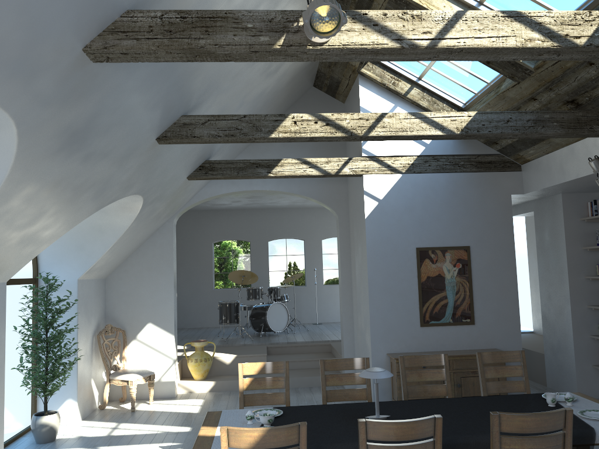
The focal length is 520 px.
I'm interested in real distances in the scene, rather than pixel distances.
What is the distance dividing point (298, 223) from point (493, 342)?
7138 millimetres

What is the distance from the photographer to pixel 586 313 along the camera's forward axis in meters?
7.01

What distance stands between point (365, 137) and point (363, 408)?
2505mm

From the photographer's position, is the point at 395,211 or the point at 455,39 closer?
the point at 455,39

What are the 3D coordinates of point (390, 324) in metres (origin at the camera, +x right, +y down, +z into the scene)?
(1.20, 1.32, 6.82)

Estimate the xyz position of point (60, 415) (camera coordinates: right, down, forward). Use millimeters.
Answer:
(-3007, 2403, 6528)

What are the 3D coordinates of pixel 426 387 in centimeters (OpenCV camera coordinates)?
(118, 151, 481)

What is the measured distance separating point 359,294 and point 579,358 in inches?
120

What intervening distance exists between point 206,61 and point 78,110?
957 millimetres

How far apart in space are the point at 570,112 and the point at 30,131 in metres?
4.82

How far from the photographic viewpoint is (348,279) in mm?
8113

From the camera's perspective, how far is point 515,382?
191 inches

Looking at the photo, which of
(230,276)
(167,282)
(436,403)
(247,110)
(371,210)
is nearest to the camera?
(436,403)

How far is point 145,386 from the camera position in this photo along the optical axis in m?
7.76

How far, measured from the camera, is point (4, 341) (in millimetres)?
4762

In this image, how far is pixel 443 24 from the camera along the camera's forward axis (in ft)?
10.0

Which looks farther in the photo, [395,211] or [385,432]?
[395,211]

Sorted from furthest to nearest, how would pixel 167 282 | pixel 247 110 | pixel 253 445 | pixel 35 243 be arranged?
1. pixel 167 282
2. pixel 247 110
3. pixel 35 243
4. pixel 253 445

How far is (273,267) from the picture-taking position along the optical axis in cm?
1329

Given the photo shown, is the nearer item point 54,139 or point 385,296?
point 54,139

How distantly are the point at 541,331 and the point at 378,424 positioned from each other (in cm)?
815

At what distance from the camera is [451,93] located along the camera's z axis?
6.93 metres

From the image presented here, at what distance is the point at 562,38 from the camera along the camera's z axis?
3.10m
